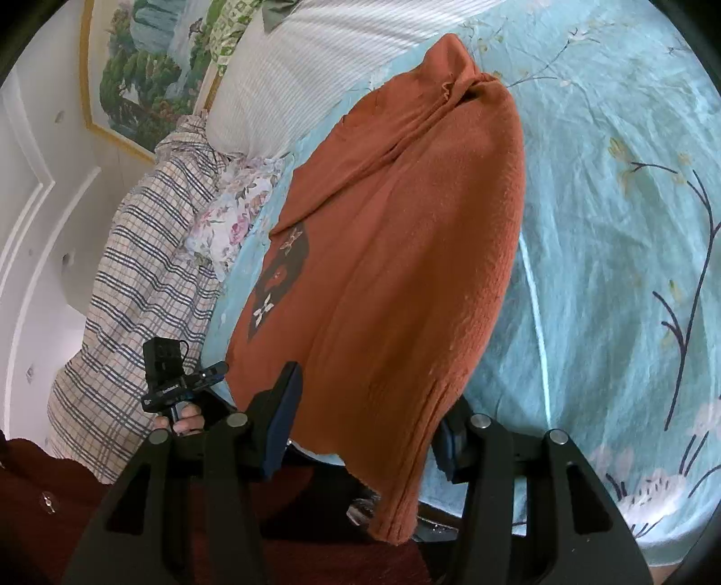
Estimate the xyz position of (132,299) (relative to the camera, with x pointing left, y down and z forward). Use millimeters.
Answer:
(633, 5, 592)

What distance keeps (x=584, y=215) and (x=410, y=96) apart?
347 mm

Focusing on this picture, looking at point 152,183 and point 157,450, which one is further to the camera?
point 152,183

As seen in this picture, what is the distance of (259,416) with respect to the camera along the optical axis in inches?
3.18

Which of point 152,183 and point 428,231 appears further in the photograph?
point 152,183

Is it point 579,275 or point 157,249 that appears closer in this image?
point 579,275

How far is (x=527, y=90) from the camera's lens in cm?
14.6

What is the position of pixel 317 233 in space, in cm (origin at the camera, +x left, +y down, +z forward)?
(5.4, -8.6, 36.7)

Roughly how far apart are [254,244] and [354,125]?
402 mm

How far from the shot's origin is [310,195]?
0.43 m

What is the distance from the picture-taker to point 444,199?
0.524ft

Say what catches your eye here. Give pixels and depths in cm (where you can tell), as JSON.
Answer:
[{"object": "checked cloth", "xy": [135, 270], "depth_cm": 61.6}, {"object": "floral cloth", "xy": [235, 221], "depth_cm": 78.3}, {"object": "sweater", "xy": [406, 225]}]

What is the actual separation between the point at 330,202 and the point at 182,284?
0.60 meters

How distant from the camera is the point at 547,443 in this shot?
61mm

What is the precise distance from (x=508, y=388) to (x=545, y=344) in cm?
2.5

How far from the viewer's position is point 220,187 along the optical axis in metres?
0.87

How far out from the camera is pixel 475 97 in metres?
0.19

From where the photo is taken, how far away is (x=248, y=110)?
64.1cm
